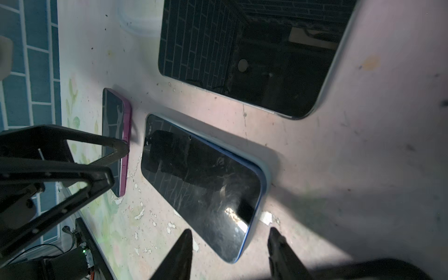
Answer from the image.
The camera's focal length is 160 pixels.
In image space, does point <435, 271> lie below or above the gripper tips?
below
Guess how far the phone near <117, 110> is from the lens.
21.1 centimeters
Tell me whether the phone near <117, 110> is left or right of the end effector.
left
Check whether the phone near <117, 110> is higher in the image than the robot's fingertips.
yes
